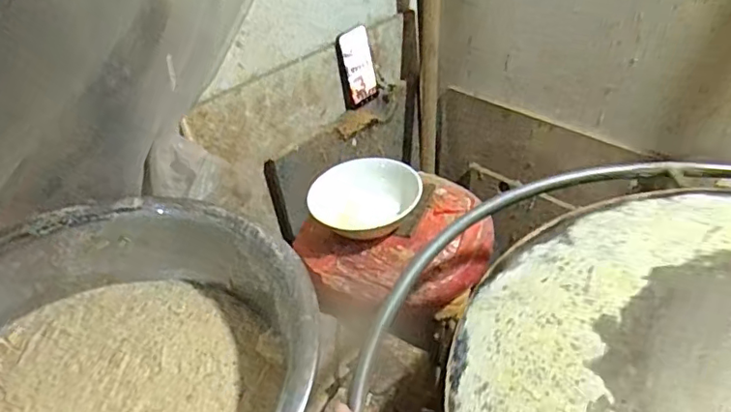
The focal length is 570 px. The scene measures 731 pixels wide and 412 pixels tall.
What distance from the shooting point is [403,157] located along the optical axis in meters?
1.390

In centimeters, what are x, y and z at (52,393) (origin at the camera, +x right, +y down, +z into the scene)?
(-41.2, 24.6, 74.6)

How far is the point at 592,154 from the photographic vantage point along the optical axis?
1.137 meters

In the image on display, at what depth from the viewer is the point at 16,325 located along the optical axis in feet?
2.754

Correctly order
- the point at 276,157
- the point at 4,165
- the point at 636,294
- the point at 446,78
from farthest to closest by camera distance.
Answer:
the point at 446,78 > the point at 276,157 > the point at 4,165 > the point at 636,294

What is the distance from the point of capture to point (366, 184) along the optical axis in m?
0.948

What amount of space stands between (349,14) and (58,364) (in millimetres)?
823

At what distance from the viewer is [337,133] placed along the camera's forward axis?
1.209m

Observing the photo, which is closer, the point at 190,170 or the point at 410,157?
the point at 190,170

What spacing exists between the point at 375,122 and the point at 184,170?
47.2 cm

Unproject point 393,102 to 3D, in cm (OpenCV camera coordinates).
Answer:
(6.3, -23.7, 129.4)

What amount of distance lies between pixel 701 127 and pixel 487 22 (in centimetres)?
45.8

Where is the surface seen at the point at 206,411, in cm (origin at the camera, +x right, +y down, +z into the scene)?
(-19.6, 25.3, 69.8)

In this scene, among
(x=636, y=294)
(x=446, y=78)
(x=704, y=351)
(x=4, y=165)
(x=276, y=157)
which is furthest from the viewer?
(x=446, y=78)

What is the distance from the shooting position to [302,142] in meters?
1.169

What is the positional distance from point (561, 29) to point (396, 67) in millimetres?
362

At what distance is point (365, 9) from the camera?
1.190 meters

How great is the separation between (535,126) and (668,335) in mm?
724

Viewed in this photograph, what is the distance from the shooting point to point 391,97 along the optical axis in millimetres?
1284

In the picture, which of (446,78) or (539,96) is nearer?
(539,96)

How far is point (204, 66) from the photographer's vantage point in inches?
35.86

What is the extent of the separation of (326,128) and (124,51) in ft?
1.436

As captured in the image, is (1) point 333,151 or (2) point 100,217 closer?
(2) point 100,217
